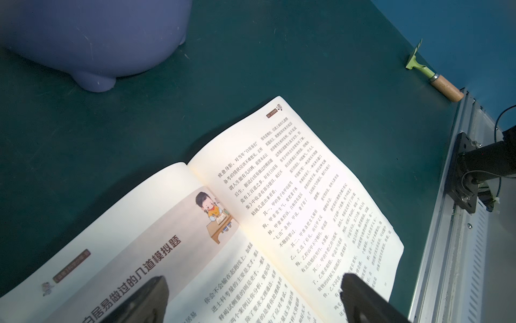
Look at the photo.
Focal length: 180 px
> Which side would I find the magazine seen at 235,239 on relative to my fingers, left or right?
left
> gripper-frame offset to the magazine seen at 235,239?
left 18 mm, down 37 mm, forward 54 mm
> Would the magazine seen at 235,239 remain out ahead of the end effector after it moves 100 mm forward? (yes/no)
no
